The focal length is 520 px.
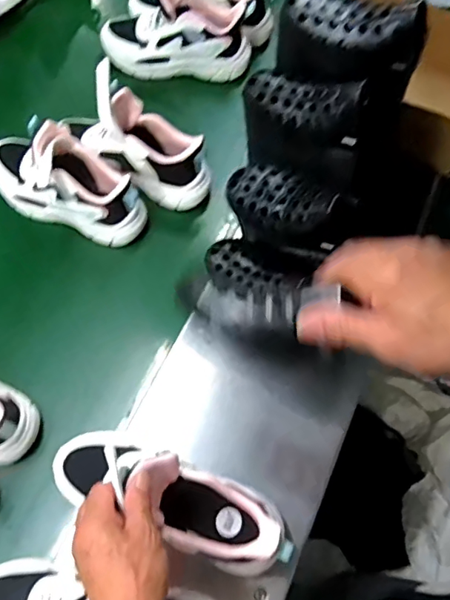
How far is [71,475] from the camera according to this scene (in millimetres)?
530

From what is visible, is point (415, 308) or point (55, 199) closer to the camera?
point (415, 308)

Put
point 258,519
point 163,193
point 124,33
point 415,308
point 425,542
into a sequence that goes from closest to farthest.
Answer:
point 415,308, point 258,519, point 163,193, point 124,33, point 425,542

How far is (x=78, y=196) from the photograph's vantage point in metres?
0.68

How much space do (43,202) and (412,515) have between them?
0.94m

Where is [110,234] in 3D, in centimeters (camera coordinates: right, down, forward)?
(-15.9, -9.1, 71.6)

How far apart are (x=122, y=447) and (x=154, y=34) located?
65.6 centimetres

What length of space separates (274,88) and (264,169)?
92 millimetres

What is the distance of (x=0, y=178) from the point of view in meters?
0.74

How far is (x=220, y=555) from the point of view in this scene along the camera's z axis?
1.535ft

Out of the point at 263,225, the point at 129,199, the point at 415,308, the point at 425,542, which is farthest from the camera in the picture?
the point at 425,542

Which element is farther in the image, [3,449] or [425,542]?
[425,542]

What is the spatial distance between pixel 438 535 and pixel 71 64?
1.15 metres

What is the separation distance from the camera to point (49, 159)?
647 mm

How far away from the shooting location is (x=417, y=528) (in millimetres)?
1059

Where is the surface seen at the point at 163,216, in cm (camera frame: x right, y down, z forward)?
(-9.2, -12.4, 76.7)

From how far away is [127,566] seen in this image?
0.37 metres

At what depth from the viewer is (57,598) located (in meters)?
0.47

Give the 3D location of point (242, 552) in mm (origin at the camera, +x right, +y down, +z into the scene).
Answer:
(16, 233, 470)

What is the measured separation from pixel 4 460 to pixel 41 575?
146 mm

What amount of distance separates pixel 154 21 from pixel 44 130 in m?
0.32

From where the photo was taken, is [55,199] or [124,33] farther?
[124,33]

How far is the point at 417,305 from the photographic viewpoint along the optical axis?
32.0 cm
